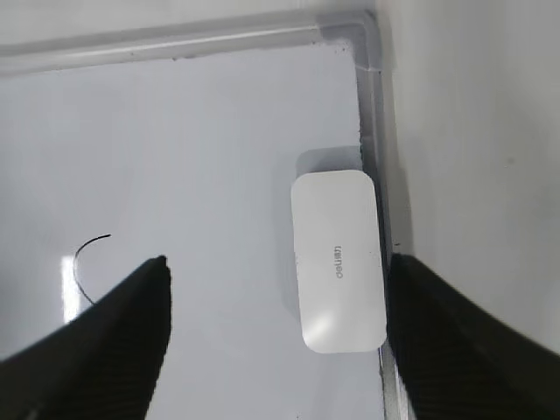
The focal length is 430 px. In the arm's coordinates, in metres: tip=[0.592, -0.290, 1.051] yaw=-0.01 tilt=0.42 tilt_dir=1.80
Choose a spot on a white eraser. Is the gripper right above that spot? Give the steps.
White eraser: at (337, 248)
Spot straight below the gripper: (300, 222)
Offset right in the picture: about 0.026 m
Offset up in the picture: about -0.020 m
Picture right, in the arm's axes = (cos(yaw), sin(yaw)) = (cos(-0.01), sin(-0.01)) = (1.000, -0.010)
Picture up, in the arm's axes = (-sin(yaw), cos(yaw)) = (0.010, 1.000)
Move = offset right * picture right + offset up * picture up = 0.026 * (1.000, -0.010) + (-0.020) * (0.010, 1.000) = (0.026, -0.020) m
Target = tip + move = (0.592, -0.290) + (0.026, -0.020) = (0.618, -0.310) m
Distance to move = sqrt(0.026^2 + (-0.020)^2) = 0.033 m
Lined up (within 0.02 m)? 0.033 >= 0.02, so no
